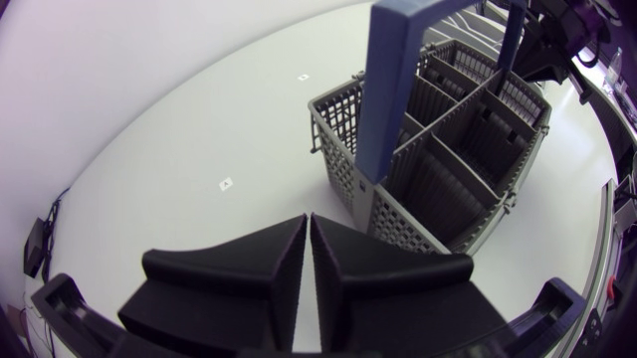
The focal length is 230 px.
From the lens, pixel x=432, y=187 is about 171 millimeters away.
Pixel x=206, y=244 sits 241 millimeters from the camera.
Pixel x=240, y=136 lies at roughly 331 millimeters from the camera.
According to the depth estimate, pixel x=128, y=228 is 270 millimeters from the camera.
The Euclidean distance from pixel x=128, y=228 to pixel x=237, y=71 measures 385 millimeters.
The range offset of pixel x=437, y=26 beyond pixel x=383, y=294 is 355 millimeters.
